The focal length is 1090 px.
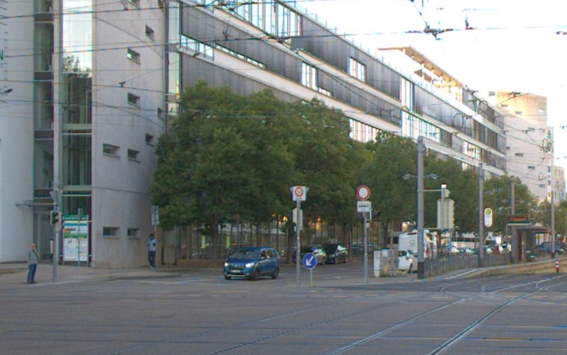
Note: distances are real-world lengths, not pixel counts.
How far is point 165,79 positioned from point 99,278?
20.4 metres

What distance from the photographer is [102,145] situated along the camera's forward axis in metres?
61.1

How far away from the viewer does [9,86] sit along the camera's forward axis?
6213cm

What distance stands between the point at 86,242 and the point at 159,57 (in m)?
14.6

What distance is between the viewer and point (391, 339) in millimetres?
19227

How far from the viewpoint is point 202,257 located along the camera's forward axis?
75.4m

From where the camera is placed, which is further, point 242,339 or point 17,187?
point 17,187

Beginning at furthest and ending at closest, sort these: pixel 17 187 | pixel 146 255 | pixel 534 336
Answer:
pixel 146 255 → pixel 17 187 → pixel 534 336

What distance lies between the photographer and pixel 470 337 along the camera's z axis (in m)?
19.4

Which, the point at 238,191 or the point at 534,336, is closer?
the point at 534,336

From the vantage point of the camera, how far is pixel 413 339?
19.1 m

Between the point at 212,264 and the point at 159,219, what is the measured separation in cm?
1557

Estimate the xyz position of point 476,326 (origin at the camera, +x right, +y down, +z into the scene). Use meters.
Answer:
(3.97, 2.93, 22.13)

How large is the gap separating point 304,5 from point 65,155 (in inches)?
1639

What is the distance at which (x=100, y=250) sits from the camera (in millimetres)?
60605

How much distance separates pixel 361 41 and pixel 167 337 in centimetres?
671

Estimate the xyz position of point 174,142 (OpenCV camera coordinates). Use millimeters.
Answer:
(-6503, -1992, 68220)

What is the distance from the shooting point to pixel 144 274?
6088cm

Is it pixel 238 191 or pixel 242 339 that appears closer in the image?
pixel 242 339

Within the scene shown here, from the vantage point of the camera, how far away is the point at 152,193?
64402 millimetres

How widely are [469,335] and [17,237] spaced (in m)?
46.4

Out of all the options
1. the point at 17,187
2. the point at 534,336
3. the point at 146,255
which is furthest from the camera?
the point at 146,255

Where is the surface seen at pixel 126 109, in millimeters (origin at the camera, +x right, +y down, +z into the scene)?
(-8769, -3622, 64125)
